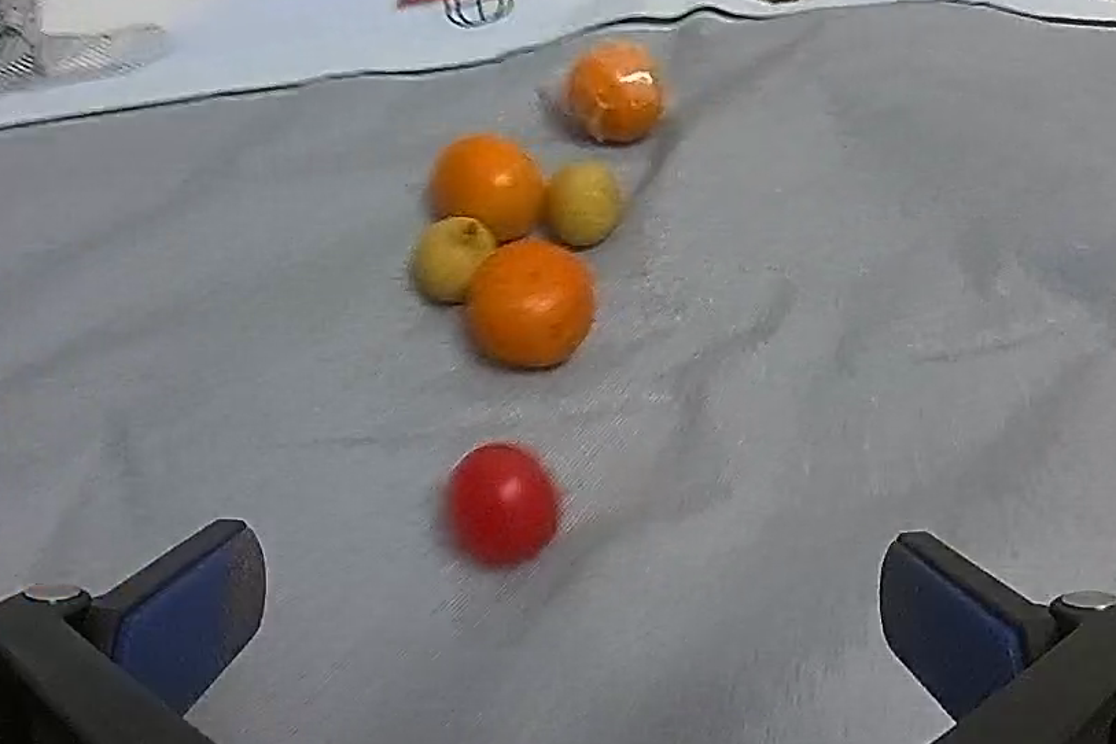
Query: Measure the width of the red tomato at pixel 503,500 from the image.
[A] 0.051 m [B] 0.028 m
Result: B
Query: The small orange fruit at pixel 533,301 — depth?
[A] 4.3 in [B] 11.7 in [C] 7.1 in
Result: B
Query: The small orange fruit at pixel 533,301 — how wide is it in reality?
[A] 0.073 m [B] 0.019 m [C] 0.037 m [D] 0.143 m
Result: C
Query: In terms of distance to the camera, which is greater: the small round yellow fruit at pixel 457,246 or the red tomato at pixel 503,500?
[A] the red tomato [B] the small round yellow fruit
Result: B
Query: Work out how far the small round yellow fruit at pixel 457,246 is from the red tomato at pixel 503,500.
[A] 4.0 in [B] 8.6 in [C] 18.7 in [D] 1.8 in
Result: A
